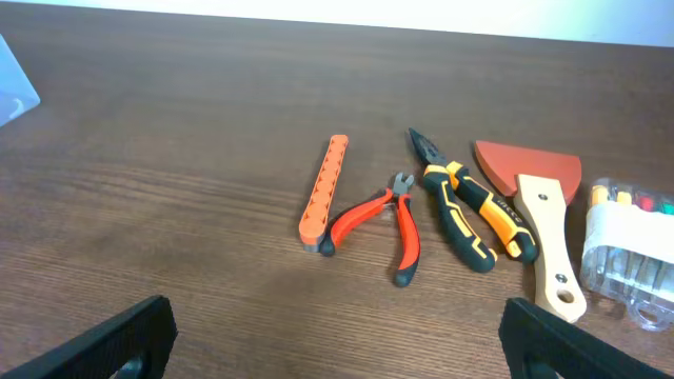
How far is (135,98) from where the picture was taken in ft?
1.322

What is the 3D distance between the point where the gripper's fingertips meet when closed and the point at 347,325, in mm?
137

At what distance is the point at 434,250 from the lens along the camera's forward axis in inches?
10.22

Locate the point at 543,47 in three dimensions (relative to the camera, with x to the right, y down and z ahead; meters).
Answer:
(0.309, -0.207, 0.499)

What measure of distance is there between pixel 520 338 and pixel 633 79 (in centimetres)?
52.0

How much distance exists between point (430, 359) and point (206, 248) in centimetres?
17.4

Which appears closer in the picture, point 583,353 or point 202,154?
point 583,353

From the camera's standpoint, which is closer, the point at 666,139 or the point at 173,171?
the point at 173,171

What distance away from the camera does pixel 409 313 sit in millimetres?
226

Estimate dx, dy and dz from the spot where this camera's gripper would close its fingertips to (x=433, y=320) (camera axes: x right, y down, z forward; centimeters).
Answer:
(6.5, 5.2, 12.8)

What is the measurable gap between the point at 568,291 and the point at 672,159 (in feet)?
0.751

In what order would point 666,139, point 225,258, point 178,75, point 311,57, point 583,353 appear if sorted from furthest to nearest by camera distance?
1. point 311,57
2. point 178,75
3. point 666,139
4. point 225,258
5. point 583,353

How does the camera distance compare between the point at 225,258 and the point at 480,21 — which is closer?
the point at 225,258

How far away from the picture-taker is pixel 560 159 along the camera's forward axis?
313 mm

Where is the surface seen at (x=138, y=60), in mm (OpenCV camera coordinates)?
(-271, -177, 470)

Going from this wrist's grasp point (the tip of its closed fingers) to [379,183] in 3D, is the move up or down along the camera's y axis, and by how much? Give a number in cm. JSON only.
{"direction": "up", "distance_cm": 3.9}

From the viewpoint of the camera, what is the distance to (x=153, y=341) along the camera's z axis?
85 millimetres

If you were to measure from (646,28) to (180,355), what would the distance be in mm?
701

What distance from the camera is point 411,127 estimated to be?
0.365m

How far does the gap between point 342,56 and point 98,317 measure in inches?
16.08

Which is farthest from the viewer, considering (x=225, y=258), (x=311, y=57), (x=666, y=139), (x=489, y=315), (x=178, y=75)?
(x=311, y=57)

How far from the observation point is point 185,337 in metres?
0.215

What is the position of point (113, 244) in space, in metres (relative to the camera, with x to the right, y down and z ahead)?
(-0.171, 0.044, 0.262)

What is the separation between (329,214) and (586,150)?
0.888 ft

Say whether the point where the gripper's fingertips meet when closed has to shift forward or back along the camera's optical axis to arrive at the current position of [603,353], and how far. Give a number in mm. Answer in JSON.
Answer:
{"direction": "back", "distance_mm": 32}

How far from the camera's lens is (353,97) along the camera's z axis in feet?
1.331

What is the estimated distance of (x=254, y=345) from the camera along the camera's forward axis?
212 mm
